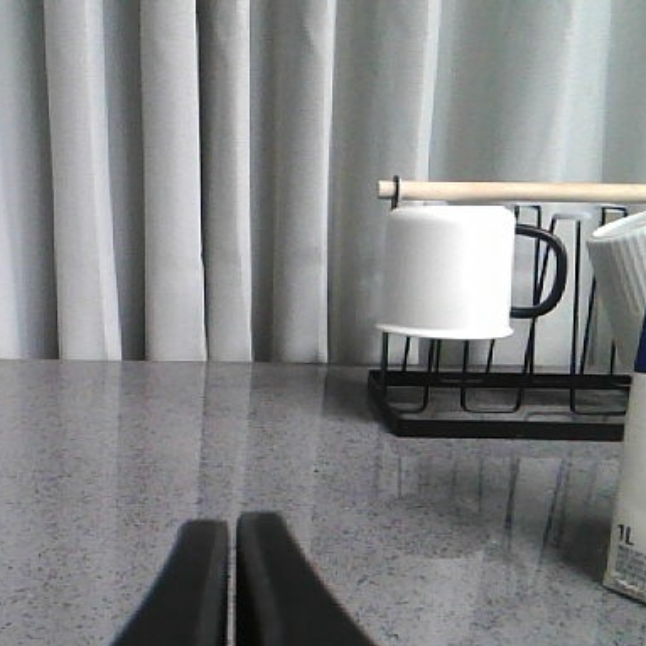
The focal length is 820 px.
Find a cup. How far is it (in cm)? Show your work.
Location: (446, 287)
Edges: (469, 338), (476, 207)
Size in the image = sqrt((476 - 469)^2 + (338 - 207)^2) = 131 px
True size: about 8.7 cm
Distance = focal length * true size / size in the image = 820 * 8.7 / 131 = 54.5 cm
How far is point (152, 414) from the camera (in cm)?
63.4
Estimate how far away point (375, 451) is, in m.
0.568
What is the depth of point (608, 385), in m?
0.700
